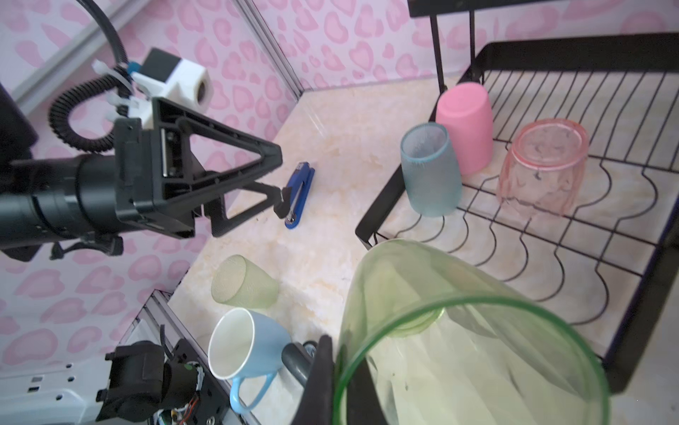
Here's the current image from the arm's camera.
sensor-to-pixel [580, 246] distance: 0.28 m
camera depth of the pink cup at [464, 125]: 0.30 m
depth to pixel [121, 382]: 0.32 m
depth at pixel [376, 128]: 0.55 m
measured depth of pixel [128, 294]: 0.60 m
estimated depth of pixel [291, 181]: 0.53 m
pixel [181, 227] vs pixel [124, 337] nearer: pixel [181, 227]
